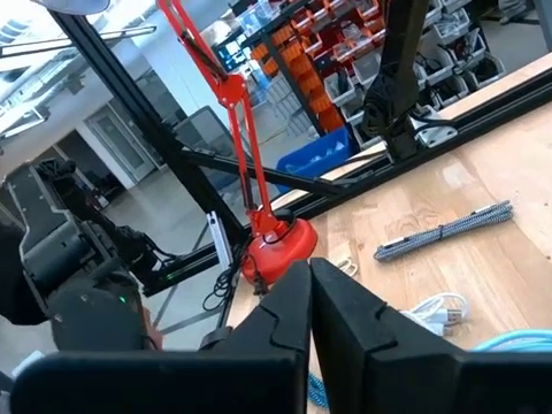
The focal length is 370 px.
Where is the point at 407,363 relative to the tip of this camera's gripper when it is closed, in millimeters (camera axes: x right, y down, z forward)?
(8, 0, -63)

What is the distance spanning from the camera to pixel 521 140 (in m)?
0.54

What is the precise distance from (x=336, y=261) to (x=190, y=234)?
9.935ft

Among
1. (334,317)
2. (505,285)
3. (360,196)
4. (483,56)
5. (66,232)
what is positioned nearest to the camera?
(334,317)

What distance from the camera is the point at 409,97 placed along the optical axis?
0.59 metres

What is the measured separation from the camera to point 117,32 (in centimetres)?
474.1

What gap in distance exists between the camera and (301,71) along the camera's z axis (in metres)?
2.70

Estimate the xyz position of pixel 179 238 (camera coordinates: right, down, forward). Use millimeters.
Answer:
(-906, 298, 3491)

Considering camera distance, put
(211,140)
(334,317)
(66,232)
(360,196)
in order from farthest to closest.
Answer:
(211,140) > (360,196) > (66,232) > (334,317)

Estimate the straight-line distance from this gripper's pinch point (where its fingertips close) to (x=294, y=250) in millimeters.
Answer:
498

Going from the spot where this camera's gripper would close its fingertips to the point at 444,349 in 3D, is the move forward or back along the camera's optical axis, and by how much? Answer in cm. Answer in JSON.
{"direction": "back", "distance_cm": 5.3}

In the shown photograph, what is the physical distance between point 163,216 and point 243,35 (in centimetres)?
221.6

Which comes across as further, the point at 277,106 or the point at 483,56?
the point at 277,106

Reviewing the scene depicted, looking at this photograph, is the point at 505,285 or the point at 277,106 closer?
the point at 505,285

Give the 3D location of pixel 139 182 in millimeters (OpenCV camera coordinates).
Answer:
(-1931, -350, 5231)

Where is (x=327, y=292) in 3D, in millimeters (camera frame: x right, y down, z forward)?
(11, 19, 82)

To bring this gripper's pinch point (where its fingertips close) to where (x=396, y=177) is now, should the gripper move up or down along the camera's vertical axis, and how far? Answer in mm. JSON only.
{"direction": "up", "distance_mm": 71}

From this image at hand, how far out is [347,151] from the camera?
2400 mm

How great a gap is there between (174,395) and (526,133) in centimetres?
64.7

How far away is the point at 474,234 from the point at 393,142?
0.814 ft

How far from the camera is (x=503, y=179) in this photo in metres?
0.49

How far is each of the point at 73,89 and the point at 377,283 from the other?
5.46m

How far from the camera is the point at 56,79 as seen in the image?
479.1cm

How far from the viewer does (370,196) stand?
26.00 inches

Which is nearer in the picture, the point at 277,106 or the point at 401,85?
the point at 401,85

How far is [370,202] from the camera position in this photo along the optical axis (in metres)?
0.64

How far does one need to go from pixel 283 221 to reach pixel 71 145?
204.48 inches
